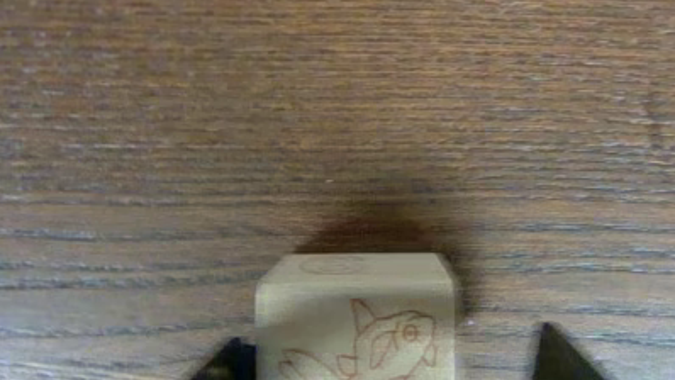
quick q: the pale-wood cube near x=355, y=365 farther from cam than the spot at x=496, y=51? Answer yes or no.
Answer:
no
distance camera the spot at x=60, y=104
(Unit: centimeters) A rough figure will do.
Answer:
about 12 centimetres
